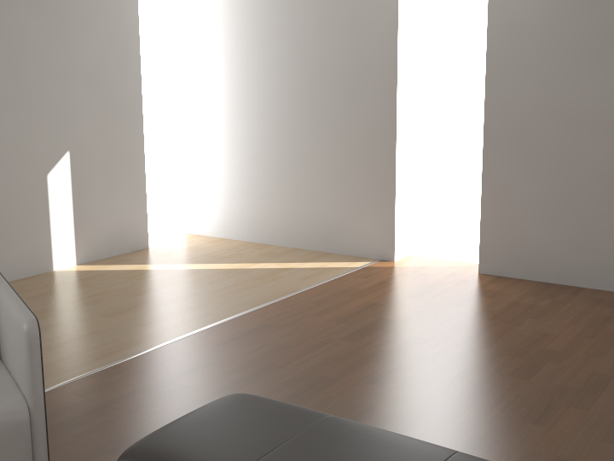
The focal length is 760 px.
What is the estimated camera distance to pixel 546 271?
552 cm

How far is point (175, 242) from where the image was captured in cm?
701

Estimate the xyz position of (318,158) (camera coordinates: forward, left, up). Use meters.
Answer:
(6.44, -0.09, 0.61)

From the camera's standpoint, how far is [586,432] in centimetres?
317

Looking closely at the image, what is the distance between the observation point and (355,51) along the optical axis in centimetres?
608

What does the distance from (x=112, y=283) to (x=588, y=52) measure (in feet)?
12.1

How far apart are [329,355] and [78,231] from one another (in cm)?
292

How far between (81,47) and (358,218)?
2.64 metres

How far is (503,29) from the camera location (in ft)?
17.8

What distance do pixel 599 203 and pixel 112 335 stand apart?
3.33 m

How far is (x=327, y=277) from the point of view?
18.7 ft

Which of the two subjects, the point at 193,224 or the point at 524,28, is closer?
the point at 524,28

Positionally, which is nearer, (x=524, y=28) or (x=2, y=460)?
(x=2, y=460)

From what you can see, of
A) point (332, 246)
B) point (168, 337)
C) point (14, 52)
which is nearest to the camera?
point (168, 337)

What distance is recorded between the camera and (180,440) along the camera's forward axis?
2307 millimetres

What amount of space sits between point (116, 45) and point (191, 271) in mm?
2017

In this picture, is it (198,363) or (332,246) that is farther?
(332,246)

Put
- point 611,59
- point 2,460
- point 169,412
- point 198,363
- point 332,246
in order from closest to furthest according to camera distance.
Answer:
point 2,460, point 169,412, point 198,363, point 611,59, point 332,246

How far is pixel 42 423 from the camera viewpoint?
2.51 m

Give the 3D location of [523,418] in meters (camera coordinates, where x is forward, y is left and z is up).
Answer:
(3.29, -0.92, -0.80)

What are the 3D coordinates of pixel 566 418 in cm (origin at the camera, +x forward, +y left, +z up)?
(329, -110, -80)

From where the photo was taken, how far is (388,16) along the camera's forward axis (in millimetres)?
5878

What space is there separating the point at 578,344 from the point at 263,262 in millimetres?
2696
